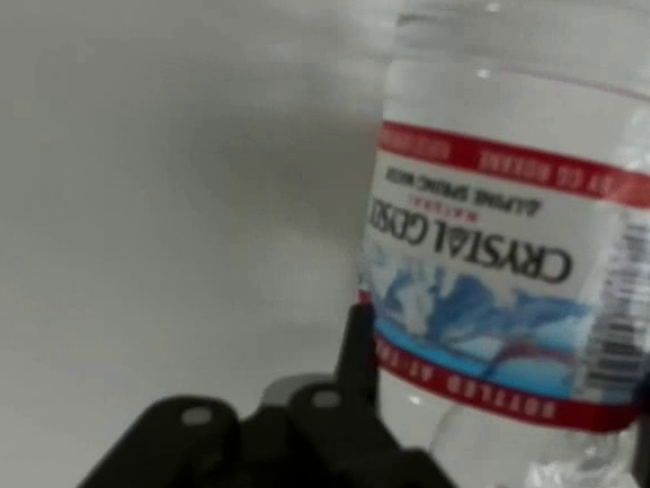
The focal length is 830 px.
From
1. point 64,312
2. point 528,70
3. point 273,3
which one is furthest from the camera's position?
point 64,312

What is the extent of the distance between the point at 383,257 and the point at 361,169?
2.11 inches

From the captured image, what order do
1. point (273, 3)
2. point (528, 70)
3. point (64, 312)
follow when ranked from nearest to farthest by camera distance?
point (528, 70), point (273, 3), point (64, 312)

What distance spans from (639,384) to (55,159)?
0.131 meters

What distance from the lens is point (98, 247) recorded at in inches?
7.68

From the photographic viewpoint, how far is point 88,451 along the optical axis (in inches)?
8.41

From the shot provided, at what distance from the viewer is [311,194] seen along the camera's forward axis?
194 mm

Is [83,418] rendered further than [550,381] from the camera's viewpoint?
Yes

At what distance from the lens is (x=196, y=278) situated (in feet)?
0.654

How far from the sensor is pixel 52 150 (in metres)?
0.187

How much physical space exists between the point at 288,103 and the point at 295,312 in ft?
0.170

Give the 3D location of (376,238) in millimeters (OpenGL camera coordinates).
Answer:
(9, 1, -146)

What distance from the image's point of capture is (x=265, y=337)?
20.6 cm

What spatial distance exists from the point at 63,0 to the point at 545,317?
12.0 centimetres

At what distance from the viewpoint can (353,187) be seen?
0.194 meters

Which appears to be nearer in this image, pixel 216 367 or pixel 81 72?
pixel 81 72

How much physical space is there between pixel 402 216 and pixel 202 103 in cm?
6.8

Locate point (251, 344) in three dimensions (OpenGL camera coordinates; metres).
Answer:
(-0.018, -0.025, -0.206)

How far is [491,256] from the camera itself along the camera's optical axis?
0.423 ft

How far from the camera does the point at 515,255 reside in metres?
0.127

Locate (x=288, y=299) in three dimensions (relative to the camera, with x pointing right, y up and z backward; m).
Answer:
(-0.009, -0.014, -0.203)

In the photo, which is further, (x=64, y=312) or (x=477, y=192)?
(x=64, y=312)
